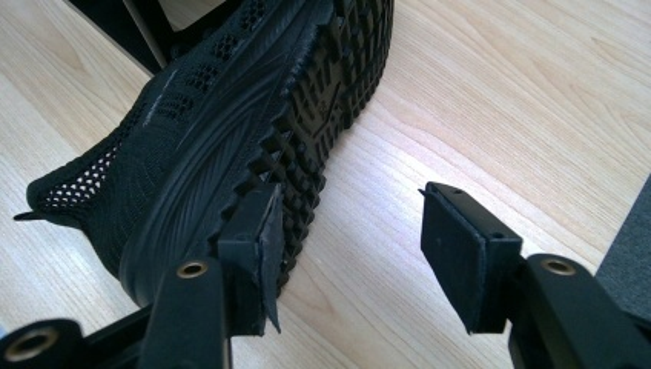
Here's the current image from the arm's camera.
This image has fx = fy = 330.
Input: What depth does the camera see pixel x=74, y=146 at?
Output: That's 21 centimeters.
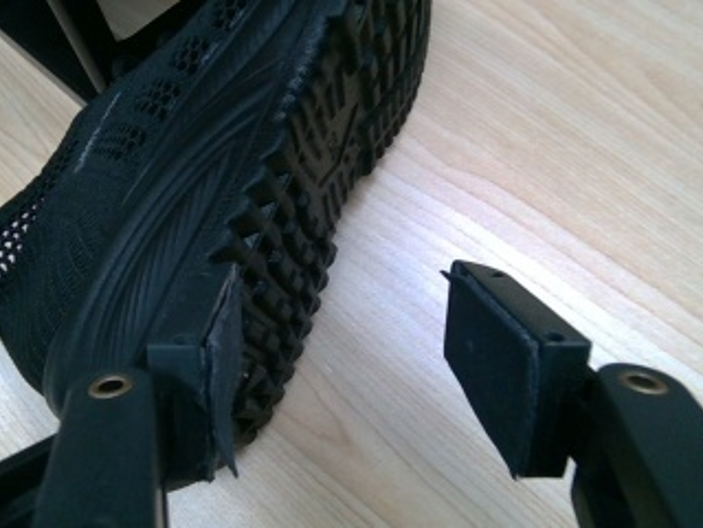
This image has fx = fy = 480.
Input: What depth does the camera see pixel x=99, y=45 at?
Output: That's 18 centimeters.
